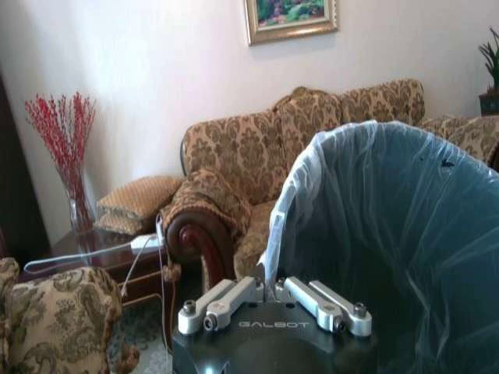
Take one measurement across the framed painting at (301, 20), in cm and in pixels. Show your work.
Actual size: about 80.8 cm
Edge pixels: (246, 22), (336, 19)
Size in the image = sqrt((336 - 246)^2 + (22 - 19)^2) = 90 px
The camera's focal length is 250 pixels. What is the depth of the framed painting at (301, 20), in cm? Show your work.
Depth = focal length * actual size / size in the image = 250 * 80.8 / 90 = 224.4 cm
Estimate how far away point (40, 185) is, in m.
1.967
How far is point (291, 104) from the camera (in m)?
2.028
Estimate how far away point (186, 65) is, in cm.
206.1
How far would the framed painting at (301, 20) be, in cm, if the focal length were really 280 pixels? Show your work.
Depth = focal length * actual size / size in the image = 280 * 80.8 / 90 = 251.4 cm
